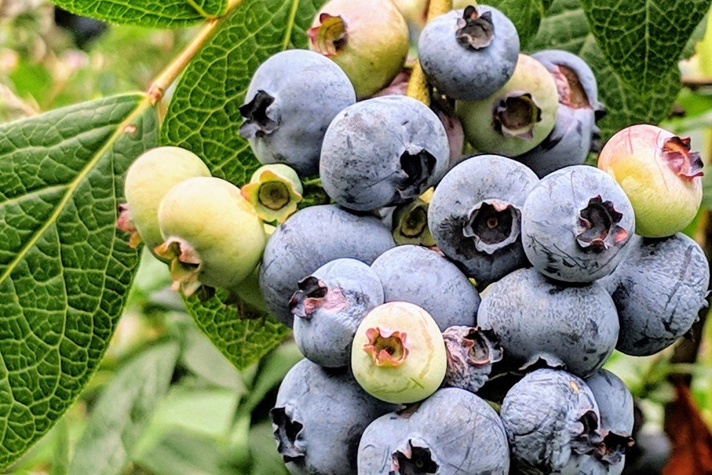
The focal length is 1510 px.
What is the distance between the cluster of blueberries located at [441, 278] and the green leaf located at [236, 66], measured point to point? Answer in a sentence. In the real scene, the cluster of blueberries located at [441, 278] and the green leaf located at [236, 66] are separated by 6.3 cm, point to point.
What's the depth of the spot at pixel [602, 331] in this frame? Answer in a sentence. The depth at the spot at pixel [602, 331] is 16.1 cm.
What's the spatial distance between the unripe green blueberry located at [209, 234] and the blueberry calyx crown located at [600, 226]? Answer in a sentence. The segment joining the unripe green blueberry located at [209, 234] and the blueberry calyx crown located at [600, 226] has a length of 4.3 cm.
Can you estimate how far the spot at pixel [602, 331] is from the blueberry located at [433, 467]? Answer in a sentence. The Euclidean distance from the blueberry located at [433, 467] to the spot at pixel [602, 331] measures 2.4 cm.
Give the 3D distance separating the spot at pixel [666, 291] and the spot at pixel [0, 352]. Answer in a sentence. A straight line from the spot at pixel [666, 291] to the spot at pixel [0, 352] would be 8.6 cm long.
